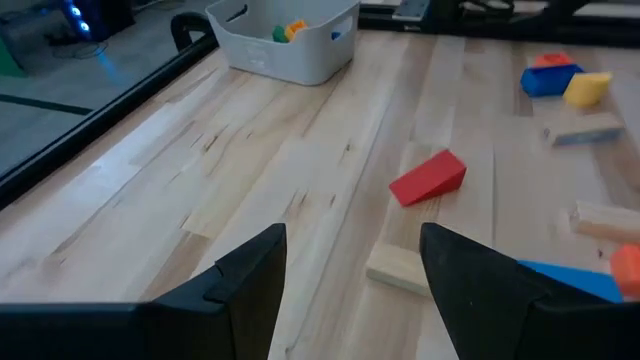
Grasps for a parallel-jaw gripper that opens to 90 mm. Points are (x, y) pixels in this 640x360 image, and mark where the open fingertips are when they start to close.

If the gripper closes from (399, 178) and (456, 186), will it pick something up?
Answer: No

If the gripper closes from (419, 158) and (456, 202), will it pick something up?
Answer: Yes

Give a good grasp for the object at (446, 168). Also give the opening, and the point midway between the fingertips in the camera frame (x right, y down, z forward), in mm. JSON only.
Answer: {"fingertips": [[412, 165], [443, 201]], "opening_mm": 51, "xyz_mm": [97, 0, 300]}

